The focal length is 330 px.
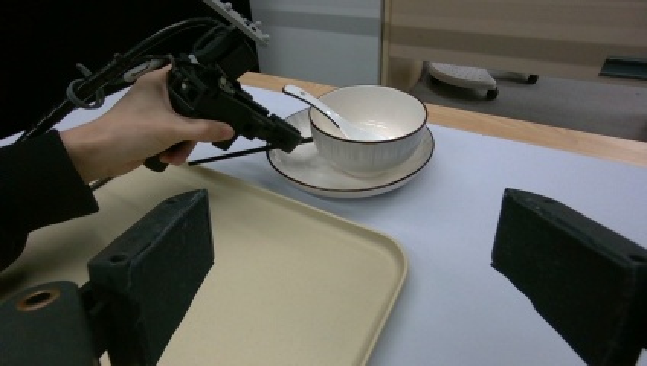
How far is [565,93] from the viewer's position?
1716 mm

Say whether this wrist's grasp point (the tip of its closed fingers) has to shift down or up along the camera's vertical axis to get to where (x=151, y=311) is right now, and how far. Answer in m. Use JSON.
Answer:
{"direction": "down", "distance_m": 0.019}

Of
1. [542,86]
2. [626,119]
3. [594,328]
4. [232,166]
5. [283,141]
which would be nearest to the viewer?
[594,328]

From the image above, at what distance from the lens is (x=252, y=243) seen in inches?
11.49

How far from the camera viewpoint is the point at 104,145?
0.262 meters

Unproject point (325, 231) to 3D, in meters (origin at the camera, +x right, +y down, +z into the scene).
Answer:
(0.003, 0.043, 0.297)

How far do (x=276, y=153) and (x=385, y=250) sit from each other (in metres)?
0.166

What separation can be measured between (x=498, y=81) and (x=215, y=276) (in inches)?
80.42

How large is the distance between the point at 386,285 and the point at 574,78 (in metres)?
1.331

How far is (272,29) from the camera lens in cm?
161.6

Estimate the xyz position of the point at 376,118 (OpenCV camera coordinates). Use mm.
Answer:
(59, -71, 366)

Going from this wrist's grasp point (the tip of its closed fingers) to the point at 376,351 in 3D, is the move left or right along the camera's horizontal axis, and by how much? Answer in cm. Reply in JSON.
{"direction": "right", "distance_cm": 2.6}

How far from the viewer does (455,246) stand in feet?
0.911

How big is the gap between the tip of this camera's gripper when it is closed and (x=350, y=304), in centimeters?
15.3

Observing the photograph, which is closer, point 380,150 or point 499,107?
point 380,150

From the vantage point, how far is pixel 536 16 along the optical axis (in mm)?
1123

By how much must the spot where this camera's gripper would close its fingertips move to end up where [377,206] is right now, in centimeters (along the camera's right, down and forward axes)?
(4.4, 1.7, 21.0)

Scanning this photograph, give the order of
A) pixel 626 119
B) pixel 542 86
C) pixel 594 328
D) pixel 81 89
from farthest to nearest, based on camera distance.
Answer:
pixel 542 86, pixel 626 119, pixel 81 89, pixel 594 328

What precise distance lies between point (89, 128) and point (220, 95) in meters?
0.106

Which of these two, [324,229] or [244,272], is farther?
[324,229]

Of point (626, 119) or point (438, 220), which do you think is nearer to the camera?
point (438, 220)

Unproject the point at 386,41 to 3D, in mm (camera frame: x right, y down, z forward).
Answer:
(279, -614, 1443)

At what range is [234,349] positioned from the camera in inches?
8.68

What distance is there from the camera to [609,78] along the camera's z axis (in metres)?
1.120

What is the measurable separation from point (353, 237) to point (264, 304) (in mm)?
92

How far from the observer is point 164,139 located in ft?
0.907

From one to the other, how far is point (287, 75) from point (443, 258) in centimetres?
162.8
